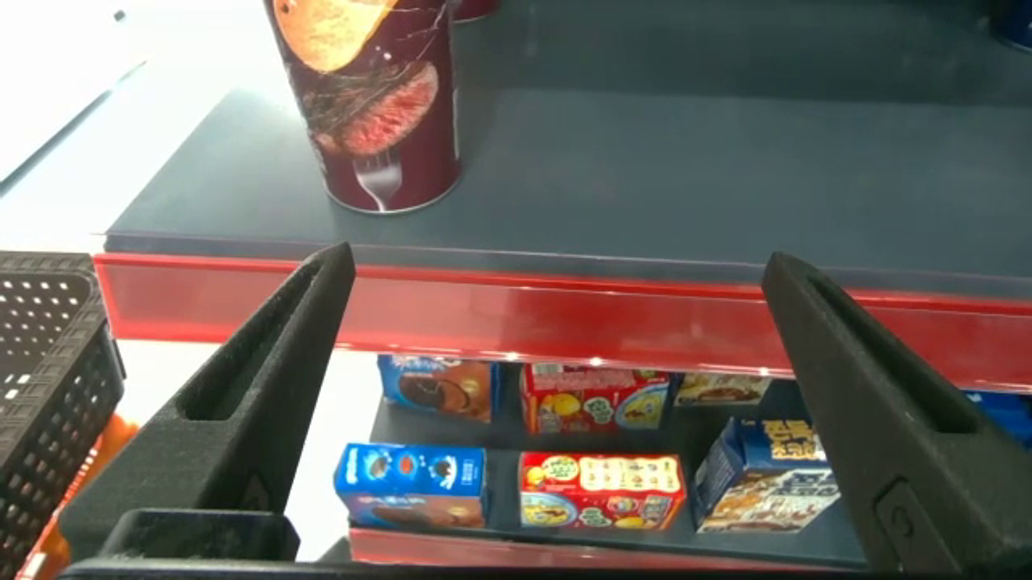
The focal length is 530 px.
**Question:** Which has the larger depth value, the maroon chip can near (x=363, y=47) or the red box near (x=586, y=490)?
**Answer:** The red box.

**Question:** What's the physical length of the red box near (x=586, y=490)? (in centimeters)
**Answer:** About 13.1 centimetres.

